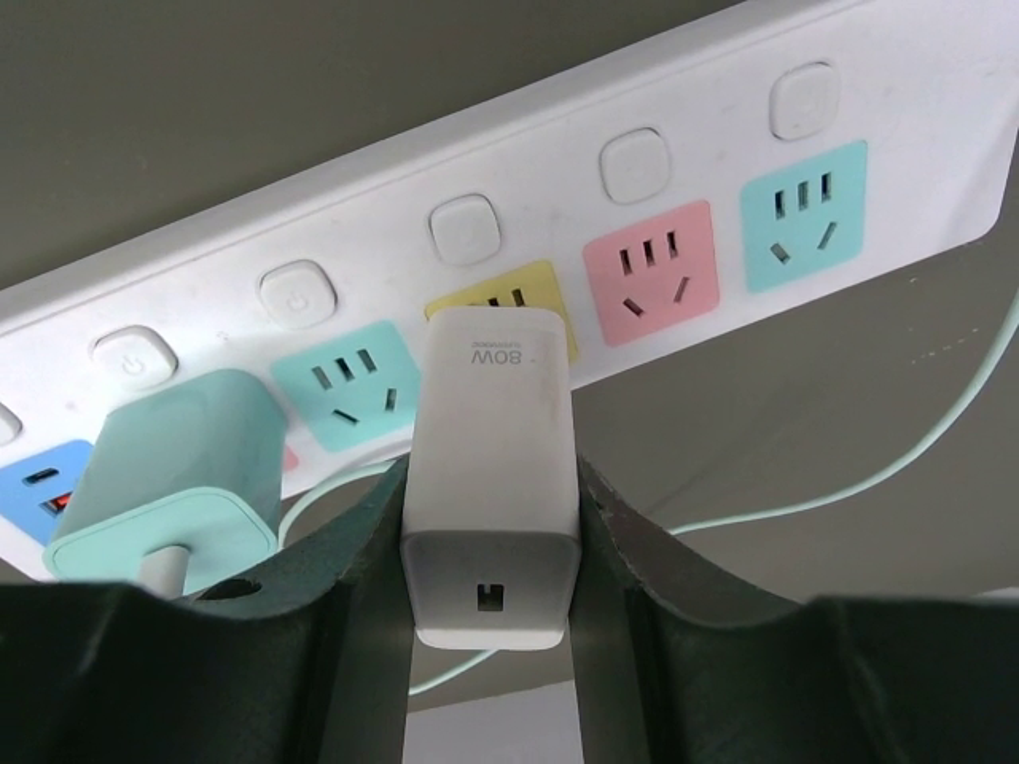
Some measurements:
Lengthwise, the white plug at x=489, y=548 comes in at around 3 in.
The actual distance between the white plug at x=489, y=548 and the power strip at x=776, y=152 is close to 5 in.
